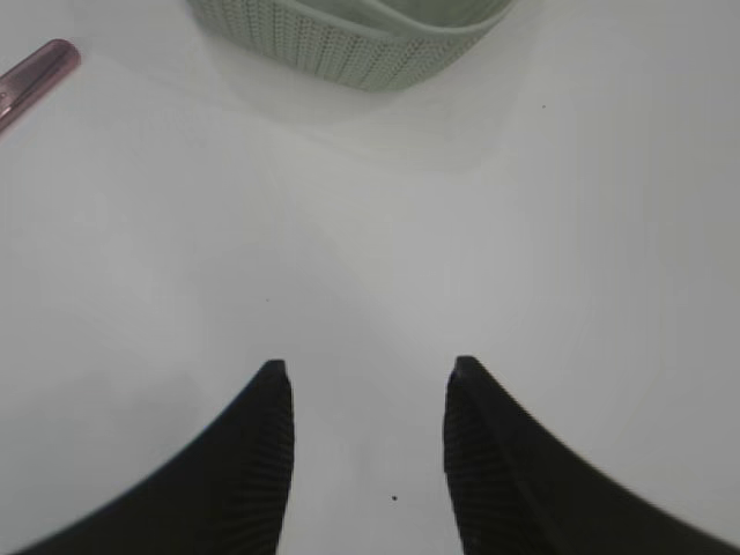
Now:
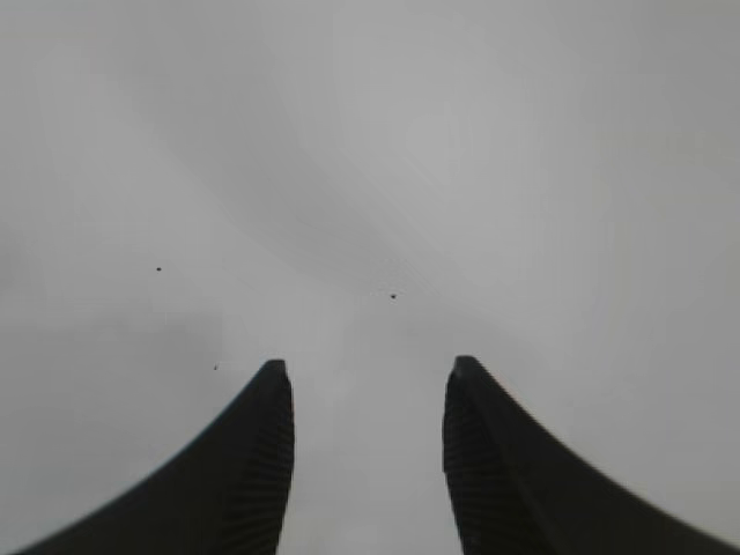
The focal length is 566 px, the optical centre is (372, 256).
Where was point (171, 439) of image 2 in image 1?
out of view
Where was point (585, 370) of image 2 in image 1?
out of view
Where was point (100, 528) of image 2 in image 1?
on the gripper
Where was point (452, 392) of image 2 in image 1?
on the gripper
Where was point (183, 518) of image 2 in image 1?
on the gripper
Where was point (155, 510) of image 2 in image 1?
on the gripper
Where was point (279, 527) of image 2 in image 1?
on the gripper
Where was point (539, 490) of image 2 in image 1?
on the gripper
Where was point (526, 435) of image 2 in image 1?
on the gripper
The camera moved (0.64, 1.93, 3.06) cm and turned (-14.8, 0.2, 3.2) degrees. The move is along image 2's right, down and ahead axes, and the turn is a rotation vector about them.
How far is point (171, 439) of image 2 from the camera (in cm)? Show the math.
Same point in image 1: out of view, so can't triangulate
Depth by eye ≈ 24.6 cm
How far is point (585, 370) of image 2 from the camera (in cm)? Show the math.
Same point in image 1: out of view, so can't triangulate
Depth by eye ≈ 28.6 cm
